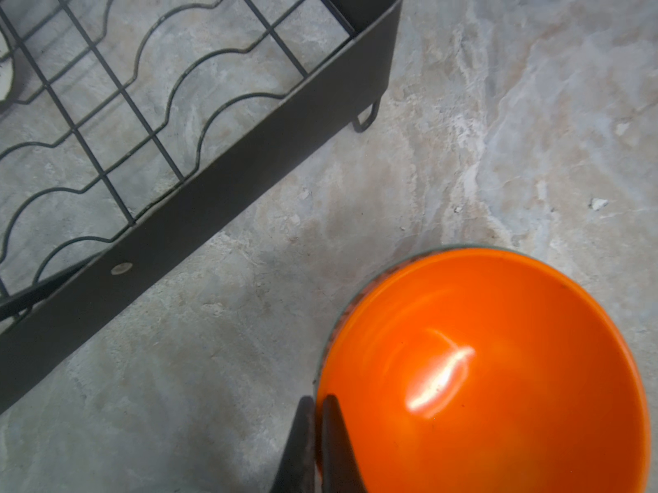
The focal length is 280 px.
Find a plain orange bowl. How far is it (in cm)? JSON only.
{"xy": [484, 370], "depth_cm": 12.7}
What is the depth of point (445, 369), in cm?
13.0
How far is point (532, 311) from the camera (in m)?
0.114
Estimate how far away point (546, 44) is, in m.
0.164
